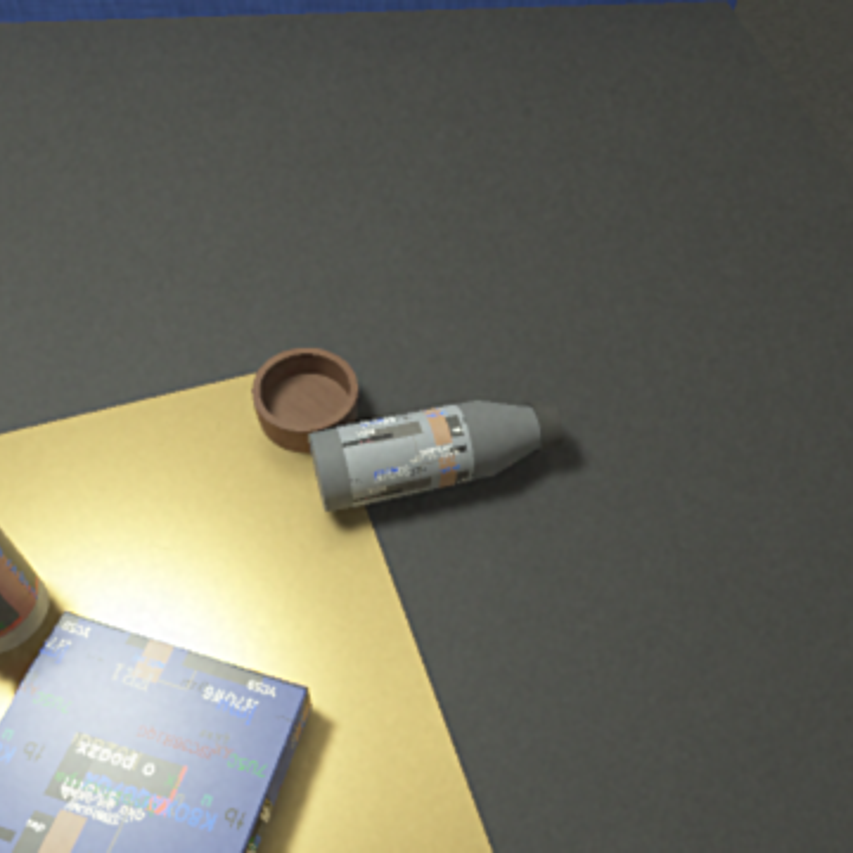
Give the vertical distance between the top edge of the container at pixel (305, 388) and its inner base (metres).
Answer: 0.020 m
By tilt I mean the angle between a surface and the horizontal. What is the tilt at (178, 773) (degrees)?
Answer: 0°
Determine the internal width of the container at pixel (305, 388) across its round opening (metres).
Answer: 0.053 m
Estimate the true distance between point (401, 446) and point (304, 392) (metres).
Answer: 0.094 m
